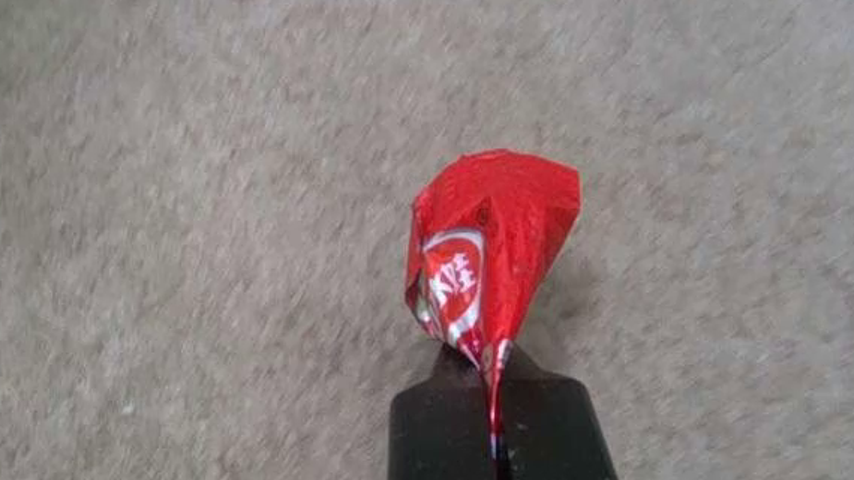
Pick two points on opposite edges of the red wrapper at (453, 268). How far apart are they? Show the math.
Real span ≈ 2.4 cm
Edge pixels: (408, 251), (533, 298)
Apparent span = √((533 − 408)² + (298 − 251)²) = 134 px
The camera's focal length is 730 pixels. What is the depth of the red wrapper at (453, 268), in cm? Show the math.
Depth = focal length × real span ÷ apparent span = 730 × 2.4 ÷ 134 = 13.1 cm
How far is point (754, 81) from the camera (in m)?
0.172
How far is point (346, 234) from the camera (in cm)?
15.4
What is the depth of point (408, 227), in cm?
15.4
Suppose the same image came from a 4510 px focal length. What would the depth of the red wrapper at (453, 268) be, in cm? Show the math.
Depth = focal length × real span ÷ apparent span = 4510 × 2.4 ÷ 134 = 80.8 cm
